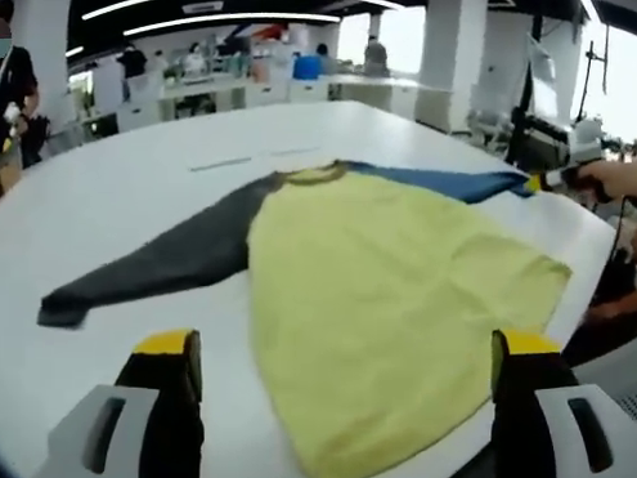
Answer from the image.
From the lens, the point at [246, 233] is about 12.8 inches away.
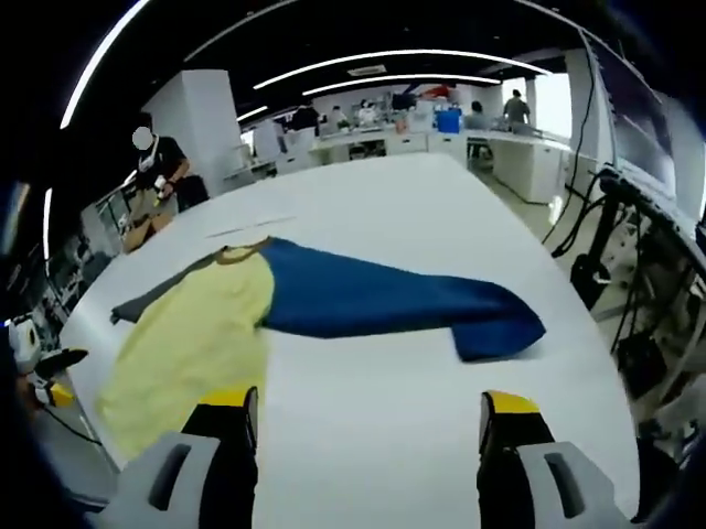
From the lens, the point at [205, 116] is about 74.5 inches away.
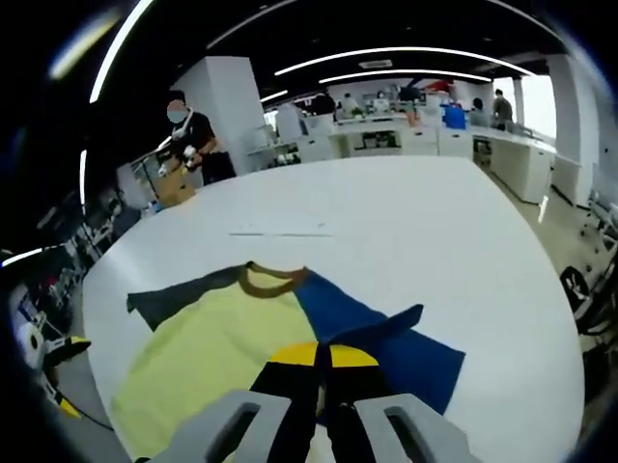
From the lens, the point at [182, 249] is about 20.7 inches away.
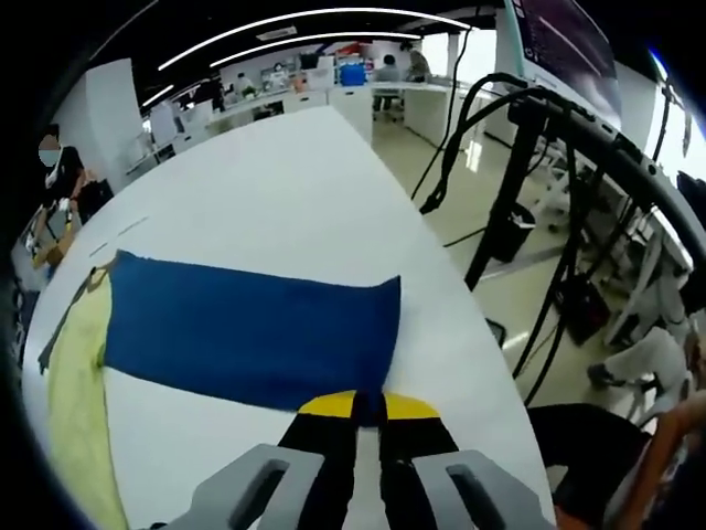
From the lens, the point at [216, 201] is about 10.8 inches away.
